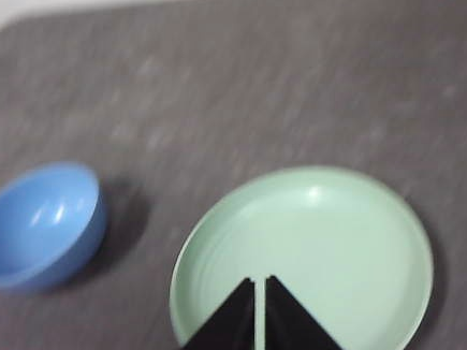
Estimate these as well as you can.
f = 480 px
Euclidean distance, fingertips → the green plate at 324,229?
29.0 cm.
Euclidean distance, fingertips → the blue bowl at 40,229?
43.6 cm.
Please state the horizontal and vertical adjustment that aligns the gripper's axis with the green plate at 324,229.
Right by 5.6 cm, down by 11.6 cm.
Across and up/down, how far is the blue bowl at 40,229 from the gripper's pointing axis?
Left by 22.3 cm, down by 15.8 cm.
